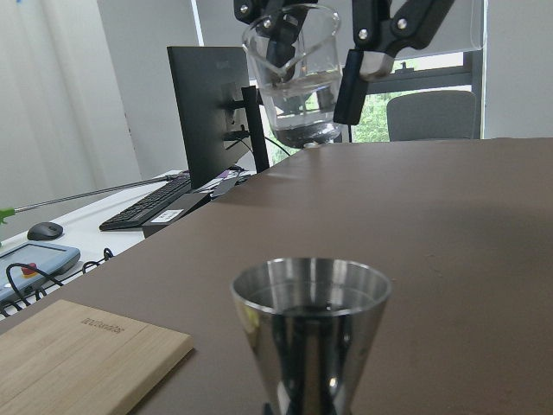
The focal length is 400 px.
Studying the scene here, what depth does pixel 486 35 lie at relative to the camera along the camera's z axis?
2.106 meters

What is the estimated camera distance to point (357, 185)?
0.905 meters

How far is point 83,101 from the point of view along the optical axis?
232.5 centimetres

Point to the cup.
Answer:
(294, 82)

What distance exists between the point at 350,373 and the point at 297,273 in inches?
2.48

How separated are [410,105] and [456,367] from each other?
6.462 ft

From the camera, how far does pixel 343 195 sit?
85.4 centimetres

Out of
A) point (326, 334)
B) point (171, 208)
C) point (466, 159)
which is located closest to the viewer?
point (326, 334)

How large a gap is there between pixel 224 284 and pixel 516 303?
36.1 centimetres

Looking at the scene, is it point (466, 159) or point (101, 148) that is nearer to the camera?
point (466, 159)

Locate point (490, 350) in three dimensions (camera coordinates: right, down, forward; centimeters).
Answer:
(20.3, 13.4, 38.2)

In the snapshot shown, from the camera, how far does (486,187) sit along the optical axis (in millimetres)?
785

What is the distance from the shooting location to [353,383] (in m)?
0.170

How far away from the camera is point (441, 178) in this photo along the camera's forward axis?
871mm

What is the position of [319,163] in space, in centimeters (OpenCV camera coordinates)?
(12.0, -13.0, 113.6)

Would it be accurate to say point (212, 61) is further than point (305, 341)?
Yes

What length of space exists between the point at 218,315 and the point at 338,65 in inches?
14.48

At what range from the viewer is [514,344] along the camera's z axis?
0.385 metres
